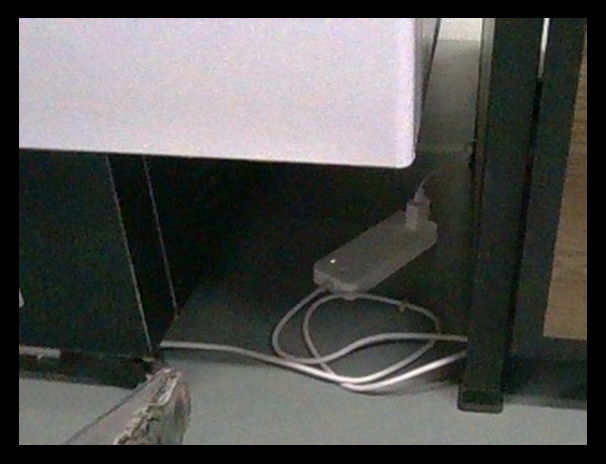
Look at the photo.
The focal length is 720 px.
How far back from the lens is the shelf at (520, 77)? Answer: About 63cm
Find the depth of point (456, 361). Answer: About 94cm
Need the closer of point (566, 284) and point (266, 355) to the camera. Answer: Point (566, 284)
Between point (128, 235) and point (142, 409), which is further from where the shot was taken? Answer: Point (128, 235)
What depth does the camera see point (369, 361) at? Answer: About 94cm
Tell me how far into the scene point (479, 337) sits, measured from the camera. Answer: About 80cm
